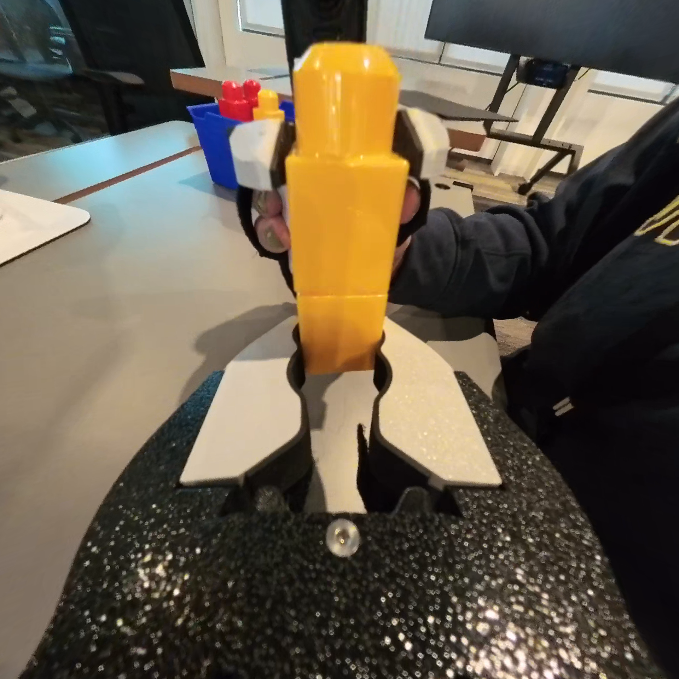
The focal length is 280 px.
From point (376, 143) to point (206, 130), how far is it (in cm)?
48.7

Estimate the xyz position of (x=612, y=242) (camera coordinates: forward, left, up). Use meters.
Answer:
(0.234, -0.225, 0.080)

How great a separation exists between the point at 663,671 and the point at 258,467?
0.699 feet

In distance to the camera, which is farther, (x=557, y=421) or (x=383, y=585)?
(x=557, y=421)

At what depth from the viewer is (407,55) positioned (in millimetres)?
2984

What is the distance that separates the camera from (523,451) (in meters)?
0.069

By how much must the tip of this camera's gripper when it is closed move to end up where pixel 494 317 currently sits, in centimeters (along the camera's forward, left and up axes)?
(18.0, -17.6, 1.6)

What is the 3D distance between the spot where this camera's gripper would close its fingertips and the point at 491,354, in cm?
21.4

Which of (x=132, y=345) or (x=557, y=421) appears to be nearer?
(x=557, y=421)

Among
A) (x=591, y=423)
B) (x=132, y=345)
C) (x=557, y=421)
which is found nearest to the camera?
(x=591, y=423)

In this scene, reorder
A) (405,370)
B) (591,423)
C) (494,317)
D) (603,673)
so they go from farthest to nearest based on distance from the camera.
1. (494,317)
2. (591,423)
3. (405,370)
4. (603,673)

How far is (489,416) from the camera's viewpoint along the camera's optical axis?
3.07 inches

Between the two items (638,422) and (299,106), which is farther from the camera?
(638,422)

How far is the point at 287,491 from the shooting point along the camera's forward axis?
18.3cm

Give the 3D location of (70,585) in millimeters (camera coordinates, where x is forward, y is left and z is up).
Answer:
(47, 45, -41)

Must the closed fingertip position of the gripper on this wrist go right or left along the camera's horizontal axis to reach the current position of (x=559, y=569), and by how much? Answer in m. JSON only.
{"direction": "right", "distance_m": 0.038}

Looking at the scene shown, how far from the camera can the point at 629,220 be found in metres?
0.220

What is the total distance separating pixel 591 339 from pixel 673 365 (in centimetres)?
4.5

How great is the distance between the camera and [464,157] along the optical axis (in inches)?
138.99

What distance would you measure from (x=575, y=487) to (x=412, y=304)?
0.186 meters

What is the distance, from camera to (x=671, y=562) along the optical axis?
13.0 centimetres

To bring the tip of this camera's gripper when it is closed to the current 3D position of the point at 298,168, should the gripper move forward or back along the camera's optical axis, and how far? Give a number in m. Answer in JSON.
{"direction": "back", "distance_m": 0.074}

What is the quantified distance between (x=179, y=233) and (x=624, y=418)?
1.527 ft

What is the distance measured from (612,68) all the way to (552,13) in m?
0.528

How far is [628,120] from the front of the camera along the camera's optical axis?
288.6 centimetres

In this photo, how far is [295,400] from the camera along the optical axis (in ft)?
0.269

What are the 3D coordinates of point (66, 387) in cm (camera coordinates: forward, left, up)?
(21.3, 20.4, -3.6)
